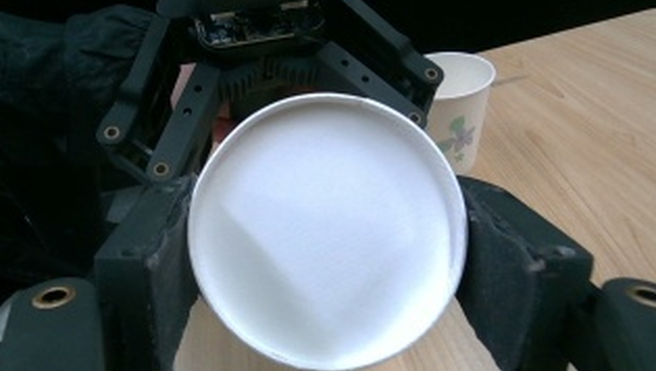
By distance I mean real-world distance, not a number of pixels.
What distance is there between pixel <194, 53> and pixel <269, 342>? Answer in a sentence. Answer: Between pixel <194, 53> and pixel <269, 342>, the distance is 12.5 cm.
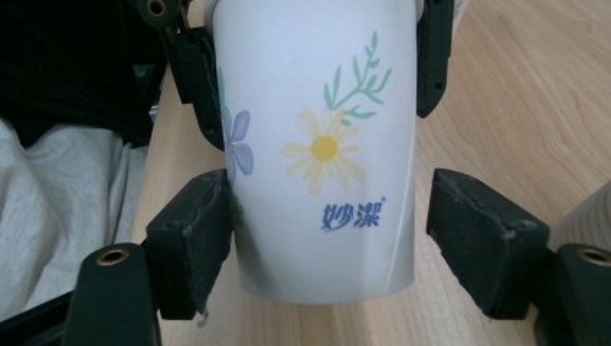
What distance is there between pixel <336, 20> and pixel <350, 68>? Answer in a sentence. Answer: Between pixel <336, 20> and pixel <350, 68>, the distance is 1.0 cm.
